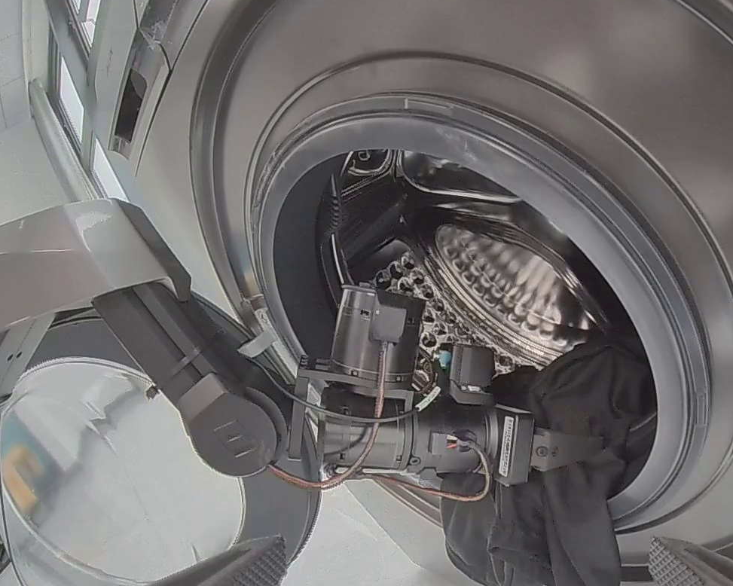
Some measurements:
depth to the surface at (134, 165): 392 millimeters
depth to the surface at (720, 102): 76 millimeters
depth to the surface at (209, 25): 199 millimeters
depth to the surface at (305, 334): 353 millimeters
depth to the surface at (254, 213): 282 millimeters
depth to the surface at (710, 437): 123 millimeters
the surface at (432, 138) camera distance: 152 millimeters
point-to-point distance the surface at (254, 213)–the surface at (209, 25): 125 millimeters
